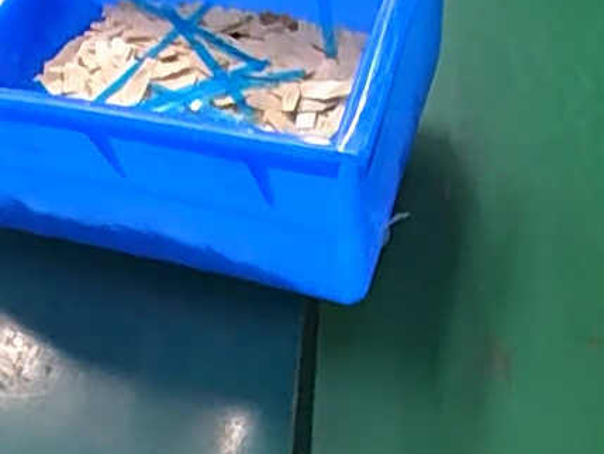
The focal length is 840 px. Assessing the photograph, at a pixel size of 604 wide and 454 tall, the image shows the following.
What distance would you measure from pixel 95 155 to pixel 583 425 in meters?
0.133

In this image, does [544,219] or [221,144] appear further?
[544,219]

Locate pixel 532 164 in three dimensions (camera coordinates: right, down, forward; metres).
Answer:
(0.069, -0.019, 0.259)

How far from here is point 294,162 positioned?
0.508 ft

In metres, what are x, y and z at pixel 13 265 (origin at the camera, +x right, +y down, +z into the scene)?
(-0.084, 0.011, 0.240)

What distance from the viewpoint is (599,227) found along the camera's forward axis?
247 mm

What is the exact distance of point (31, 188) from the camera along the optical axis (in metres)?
0.213

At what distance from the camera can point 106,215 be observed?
21.3 cm

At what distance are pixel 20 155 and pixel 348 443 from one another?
107 millimetres

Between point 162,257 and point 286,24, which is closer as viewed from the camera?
point 162,257

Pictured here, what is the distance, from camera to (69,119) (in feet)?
0.557

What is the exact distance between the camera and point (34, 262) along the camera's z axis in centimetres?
23.9

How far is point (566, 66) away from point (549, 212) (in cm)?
5.6

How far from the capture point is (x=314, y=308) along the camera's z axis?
0.724ft

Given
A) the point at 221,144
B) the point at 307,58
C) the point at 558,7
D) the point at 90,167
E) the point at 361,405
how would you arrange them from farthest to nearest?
the point at 558,7 > the point at 307,58 > the point at 361,405 > the point at 90,167 > the point at 221,144

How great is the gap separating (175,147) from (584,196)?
0.459 feet

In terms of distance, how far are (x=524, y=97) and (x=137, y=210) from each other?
0.437ft

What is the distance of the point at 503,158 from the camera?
0.261 meters

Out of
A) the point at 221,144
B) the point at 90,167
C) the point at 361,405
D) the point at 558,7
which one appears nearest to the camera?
the point at 221,144

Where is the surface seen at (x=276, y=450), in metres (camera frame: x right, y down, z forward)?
(-0.006, 0.052, 0.200)

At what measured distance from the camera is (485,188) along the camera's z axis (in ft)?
0.829

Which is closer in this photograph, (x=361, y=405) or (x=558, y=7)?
(x=361, y=405)

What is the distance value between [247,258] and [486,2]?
5.62 inches
